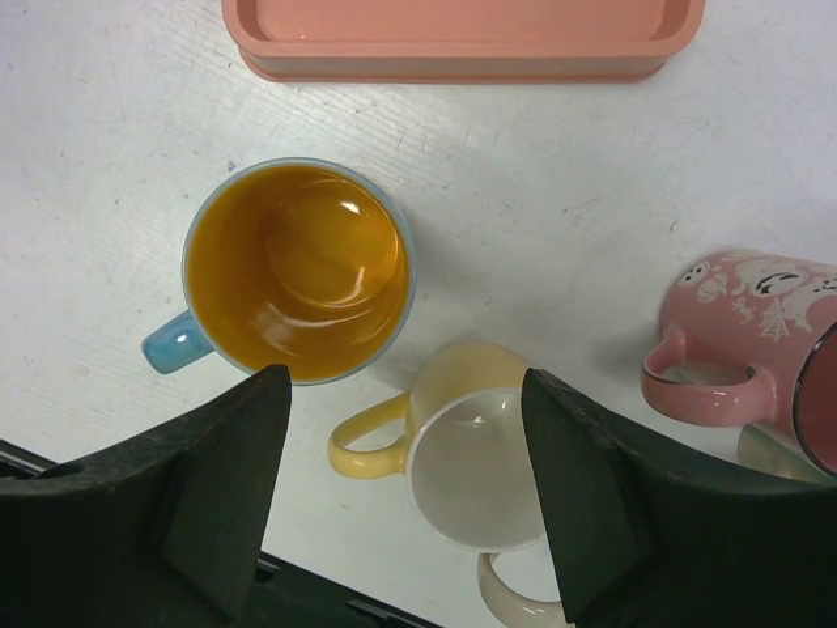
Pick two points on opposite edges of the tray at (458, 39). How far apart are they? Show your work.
Actual size ≈ 21.4 cm
Edge pixels: (234, 41), (689, 41)
Size in the image = 689 - 234 = 455 px
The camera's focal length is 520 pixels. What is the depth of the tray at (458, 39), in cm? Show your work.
Depth = focal length * actual size / size in the image = 520 * 21.4 / 455 = 24.5 cm
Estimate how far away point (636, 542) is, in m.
0.074
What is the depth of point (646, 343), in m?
0.317
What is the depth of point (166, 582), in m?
0.074
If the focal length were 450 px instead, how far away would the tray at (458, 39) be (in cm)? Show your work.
Depth = focal length * actual size / size in the image = 450 * 21.4 / 455 = 21.2 cm
